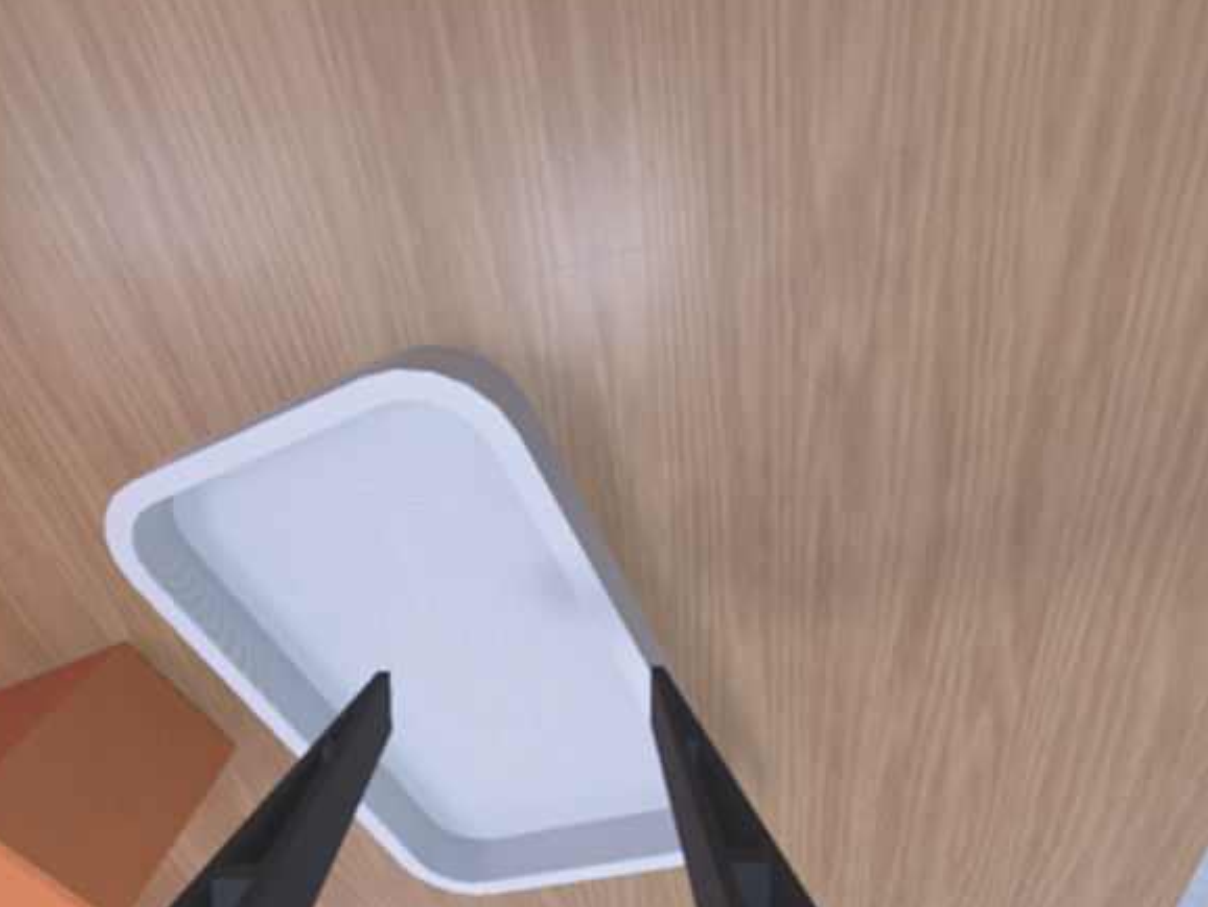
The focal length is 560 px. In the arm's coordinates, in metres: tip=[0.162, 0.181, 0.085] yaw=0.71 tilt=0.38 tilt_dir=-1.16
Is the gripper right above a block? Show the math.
Block: pixel (59, 791)
Going straight down, the gripper lands at: (542, 596)
Offset right in the image ≈ -0.144 m
Offset up in the image ≈ -0.054 m
Image right, in the arm's axes = (cos(yaw), sin(yaw)) = (cos(0.71), sin(0.71)) = (0.758, 0.652)
Image up, in the arm's axes = (-sin(yaw), cos(yaw)) = (-0.652, 0.758)
Move = offset right * image right + offset up * image up = -0.144 * (0.758, 0.652) + (-0.054) * (-0.652, 0.758) = (-0.074, -0.135) m
Target = tip + move = (0.162, 0.181) + (-0.074, -0.135) = (0.088, 0.046) m
Length of the move = sqrt((-0.074)^2 + (-0.135)^2) = 0.154 m
Lined up (within 0.02 m)? 0.154 >= 0.02, so no
